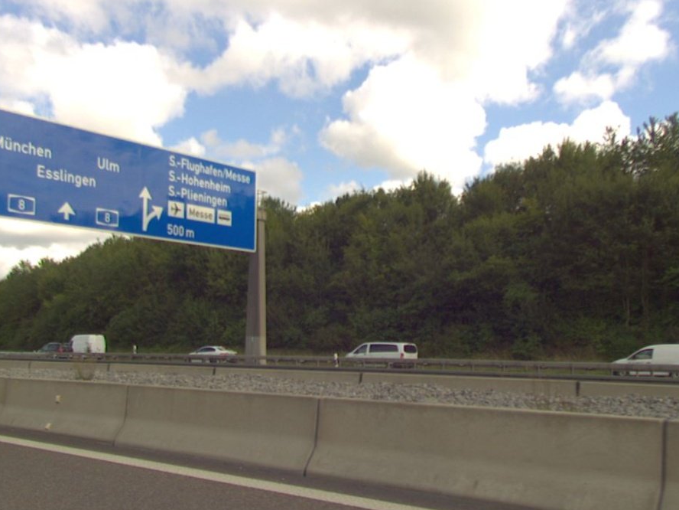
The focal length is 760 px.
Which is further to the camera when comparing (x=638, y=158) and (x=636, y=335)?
(x=638, y=158)

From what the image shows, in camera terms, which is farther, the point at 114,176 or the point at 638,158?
the point at 638,158

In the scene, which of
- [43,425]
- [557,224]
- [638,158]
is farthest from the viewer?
[638,158]

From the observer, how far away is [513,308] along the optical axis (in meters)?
53.5

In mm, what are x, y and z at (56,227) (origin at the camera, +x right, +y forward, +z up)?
(-11186, 29967, 1020)

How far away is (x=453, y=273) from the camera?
190 ft

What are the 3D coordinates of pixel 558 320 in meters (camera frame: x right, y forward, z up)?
(14.70, 51.63, -4.35)

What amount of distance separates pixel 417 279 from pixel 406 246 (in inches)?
259

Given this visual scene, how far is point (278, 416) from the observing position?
326 inches

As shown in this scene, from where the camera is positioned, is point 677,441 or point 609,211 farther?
point 609,211

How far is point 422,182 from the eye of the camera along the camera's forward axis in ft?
246

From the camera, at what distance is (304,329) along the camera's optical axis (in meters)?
66.6

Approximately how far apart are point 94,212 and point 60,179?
189cm

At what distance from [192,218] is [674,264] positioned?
98.5 feet

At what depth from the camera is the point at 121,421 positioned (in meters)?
10.1

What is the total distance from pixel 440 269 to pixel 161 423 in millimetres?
52681

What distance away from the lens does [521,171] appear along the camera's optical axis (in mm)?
67983

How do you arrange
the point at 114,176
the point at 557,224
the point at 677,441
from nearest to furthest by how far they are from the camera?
the point at 677,441
the point at 114,176
the point at 557,224

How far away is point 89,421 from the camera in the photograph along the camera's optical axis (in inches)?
416

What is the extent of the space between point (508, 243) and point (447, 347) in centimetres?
987

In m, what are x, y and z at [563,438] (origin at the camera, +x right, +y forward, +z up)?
(1.84, 6.23, -1.47)

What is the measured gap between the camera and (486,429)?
6.67 m

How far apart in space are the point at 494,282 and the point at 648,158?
16623mm
